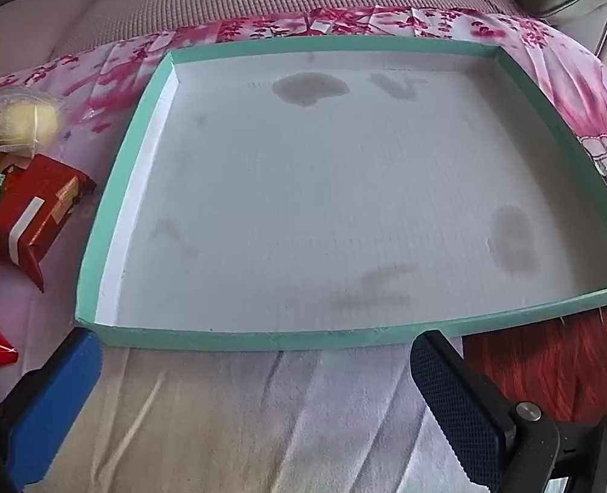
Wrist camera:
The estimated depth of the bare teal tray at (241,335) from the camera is 143mm.
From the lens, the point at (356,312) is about 173mm away.
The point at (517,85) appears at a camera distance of 254mm.
